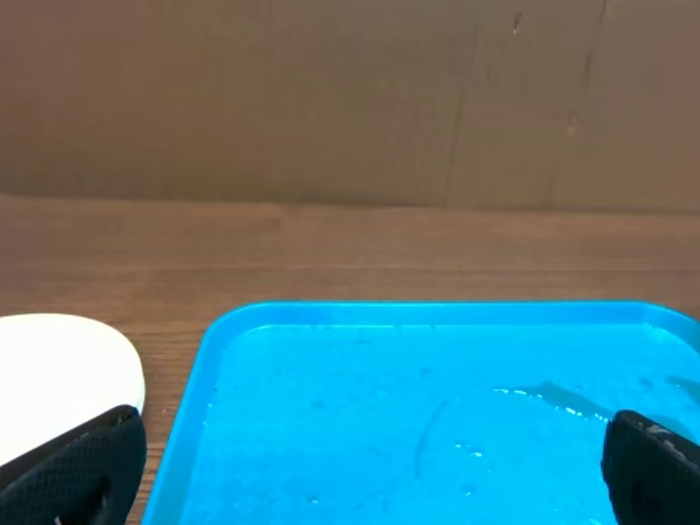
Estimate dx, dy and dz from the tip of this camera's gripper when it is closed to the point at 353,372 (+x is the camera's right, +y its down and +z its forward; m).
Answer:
(-0.001, 0.046, 0.248)

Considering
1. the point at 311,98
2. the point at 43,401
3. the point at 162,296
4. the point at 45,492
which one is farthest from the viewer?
the point at 311,98

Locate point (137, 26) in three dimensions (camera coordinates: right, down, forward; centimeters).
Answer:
(-23.1, -25.8, 52.7)

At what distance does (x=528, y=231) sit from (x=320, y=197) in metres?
0.27

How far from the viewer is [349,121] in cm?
57.2

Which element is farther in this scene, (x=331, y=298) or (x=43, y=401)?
(x=331, y=298)

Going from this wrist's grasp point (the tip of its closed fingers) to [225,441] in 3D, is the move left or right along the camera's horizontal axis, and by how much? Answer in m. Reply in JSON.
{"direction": "left", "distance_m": 0.079}

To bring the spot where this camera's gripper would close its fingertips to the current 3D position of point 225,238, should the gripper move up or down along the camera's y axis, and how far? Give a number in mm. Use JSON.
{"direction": "up", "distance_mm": 60}

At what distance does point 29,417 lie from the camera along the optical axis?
11.84 inches

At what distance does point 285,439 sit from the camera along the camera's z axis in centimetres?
29.1

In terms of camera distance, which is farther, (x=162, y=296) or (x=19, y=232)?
(x=19, y=232)

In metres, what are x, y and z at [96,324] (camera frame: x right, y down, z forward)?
(-0.186, 0.046, 0.358)

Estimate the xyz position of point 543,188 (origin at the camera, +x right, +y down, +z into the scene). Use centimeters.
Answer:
(25.9, -9.8, 61.9)

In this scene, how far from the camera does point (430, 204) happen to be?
0.63m

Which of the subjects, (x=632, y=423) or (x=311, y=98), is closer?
(x=632, y=423)

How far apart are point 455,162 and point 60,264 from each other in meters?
0.45

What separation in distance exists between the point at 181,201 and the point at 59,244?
14.6 centimetres

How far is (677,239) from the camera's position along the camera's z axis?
55.8 centimetres

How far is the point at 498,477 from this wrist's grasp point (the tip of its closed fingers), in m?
0.21

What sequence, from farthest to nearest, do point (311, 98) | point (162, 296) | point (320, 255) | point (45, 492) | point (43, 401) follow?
1. point (311, 98)
2. point (320, 255)
3. point (162, 296)
4. point (43, 401)
5. point (45, 492)

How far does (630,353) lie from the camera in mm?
368

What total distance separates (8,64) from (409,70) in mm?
459

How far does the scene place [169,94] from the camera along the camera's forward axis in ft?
1.85

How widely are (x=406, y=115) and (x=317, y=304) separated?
0.949ft

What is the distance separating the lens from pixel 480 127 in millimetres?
574

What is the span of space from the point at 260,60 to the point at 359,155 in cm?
15.7

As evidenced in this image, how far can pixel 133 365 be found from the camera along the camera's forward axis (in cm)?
32.5
